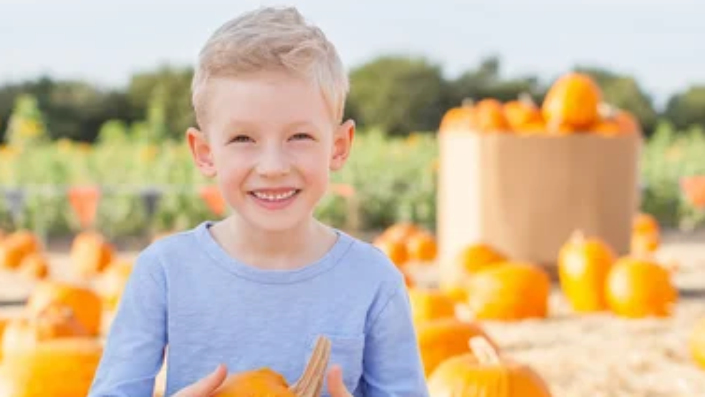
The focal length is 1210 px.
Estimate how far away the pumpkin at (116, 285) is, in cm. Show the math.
Opposite edges: (125, 256), (105, 307)
Actual size ≈ 39.3 cm
Apparent size = √((125 - 105)² + (307 - 256)²) = 55 px
Depth = focal length · actual size / apparent size = 1210 · 39.3 / 55 = 864.6 cm
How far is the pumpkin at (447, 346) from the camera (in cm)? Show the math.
Opposite edges: (424, 373), (490, 337)
Actual size ≈ 34.1 cm
Apparent size = √((490 - 424)² + (373 - 337)²) = 75 px
Depth = focal length · actual size / apparent size = 1210 · 34.1 / 75 = 550.1 cm
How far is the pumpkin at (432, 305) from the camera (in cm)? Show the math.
Opposite edges: (411, 305), (455, 305)
Actual size ≈ 24.7 cm
Apparent size = 455 - 411 = 44 px
Depth = focal length · actual size / apparent size = 1210 · 24.7 / 44 = 679.2 cm
